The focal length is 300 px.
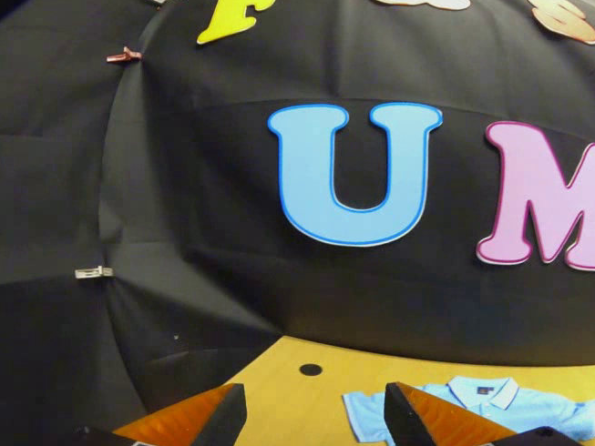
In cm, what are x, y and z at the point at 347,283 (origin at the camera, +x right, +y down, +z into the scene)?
(10.7, 14.7, 61.6)

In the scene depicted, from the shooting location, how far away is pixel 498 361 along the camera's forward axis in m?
0.53

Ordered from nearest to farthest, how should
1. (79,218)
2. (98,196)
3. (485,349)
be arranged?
(485,349)
(79,218)
(98,196)

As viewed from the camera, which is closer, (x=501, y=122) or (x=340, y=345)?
(x=501, y=122)

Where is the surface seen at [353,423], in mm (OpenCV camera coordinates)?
(93, 403, 404)

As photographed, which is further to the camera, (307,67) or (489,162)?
(307,67)

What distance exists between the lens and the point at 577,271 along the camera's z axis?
1.306ft

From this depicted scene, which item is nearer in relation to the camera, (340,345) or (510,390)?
(510,390)

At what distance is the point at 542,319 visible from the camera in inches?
17.61

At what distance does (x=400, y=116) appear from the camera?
508mm

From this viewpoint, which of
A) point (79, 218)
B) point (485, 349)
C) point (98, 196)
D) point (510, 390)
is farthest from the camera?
point (98, 196)

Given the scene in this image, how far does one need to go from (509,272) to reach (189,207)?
752 mm

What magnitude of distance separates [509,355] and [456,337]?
0.17m

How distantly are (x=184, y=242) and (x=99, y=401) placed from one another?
58.9cm

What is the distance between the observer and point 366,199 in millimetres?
554

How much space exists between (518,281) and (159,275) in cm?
84.3

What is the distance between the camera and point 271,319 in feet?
2.47

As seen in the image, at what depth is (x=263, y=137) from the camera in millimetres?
617

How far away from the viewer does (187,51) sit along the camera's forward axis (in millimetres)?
686

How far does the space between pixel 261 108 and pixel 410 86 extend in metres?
0.32

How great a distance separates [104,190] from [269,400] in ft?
2.48

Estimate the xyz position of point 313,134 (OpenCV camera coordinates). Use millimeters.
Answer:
(29, -205, 574)

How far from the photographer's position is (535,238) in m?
0.43
